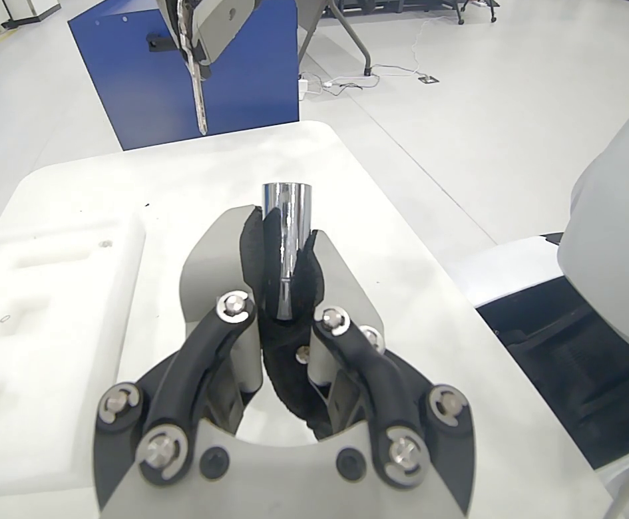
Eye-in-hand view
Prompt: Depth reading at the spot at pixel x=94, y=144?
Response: 1.76 meters

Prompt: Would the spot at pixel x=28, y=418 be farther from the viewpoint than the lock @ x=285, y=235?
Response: yes

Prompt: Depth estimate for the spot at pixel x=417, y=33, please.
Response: 3.28 meters

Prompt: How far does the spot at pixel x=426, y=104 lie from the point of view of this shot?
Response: 2.15 meters

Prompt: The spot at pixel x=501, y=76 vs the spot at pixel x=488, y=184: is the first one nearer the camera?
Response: no

